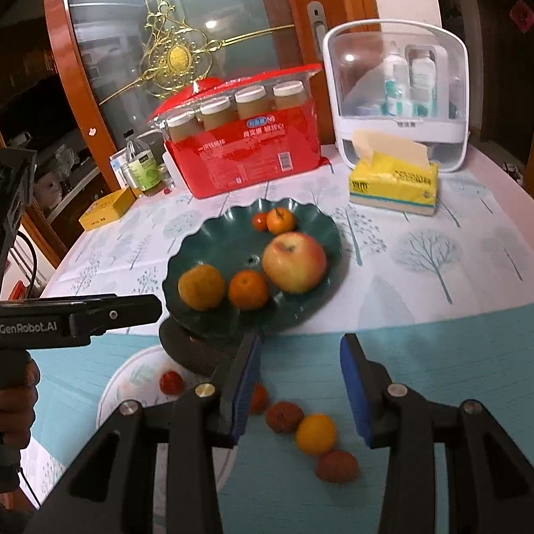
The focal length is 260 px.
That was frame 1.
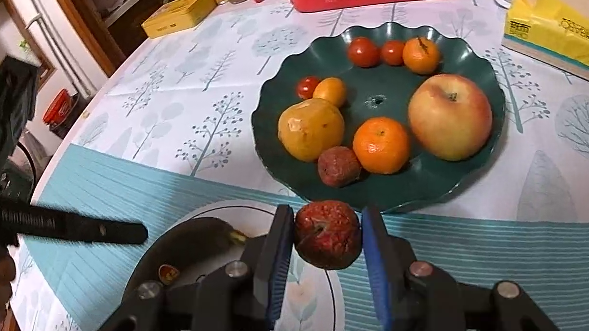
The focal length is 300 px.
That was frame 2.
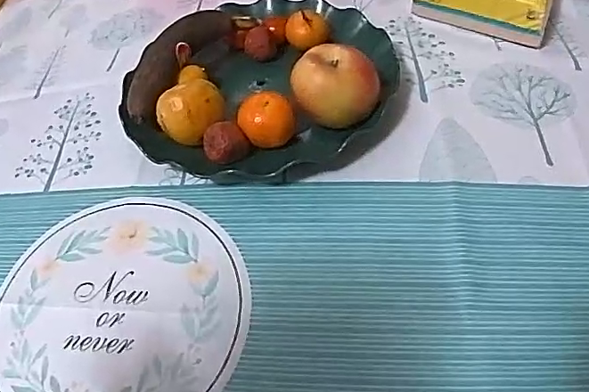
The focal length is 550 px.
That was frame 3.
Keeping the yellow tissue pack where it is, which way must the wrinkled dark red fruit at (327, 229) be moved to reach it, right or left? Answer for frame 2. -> right
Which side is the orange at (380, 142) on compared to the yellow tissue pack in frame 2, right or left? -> left
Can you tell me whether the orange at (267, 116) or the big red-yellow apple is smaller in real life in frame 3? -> orange
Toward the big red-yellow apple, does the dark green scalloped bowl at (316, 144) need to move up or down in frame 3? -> up
